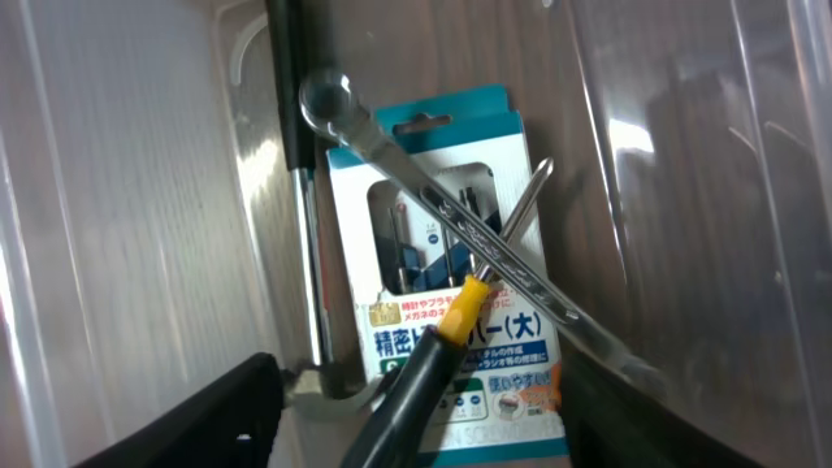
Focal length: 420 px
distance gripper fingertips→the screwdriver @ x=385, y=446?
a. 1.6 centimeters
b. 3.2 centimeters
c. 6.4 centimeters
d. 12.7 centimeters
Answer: c.
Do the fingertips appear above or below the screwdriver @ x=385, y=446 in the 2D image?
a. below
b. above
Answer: b.
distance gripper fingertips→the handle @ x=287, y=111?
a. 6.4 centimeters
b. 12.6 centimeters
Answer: b.
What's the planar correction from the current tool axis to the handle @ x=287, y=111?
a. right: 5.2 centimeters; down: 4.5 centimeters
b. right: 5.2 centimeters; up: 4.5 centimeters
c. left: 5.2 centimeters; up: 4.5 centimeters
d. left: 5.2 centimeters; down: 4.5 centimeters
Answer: c.
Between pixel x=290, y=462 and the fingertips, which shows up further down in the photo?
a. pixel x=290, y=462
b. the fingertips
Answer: a.
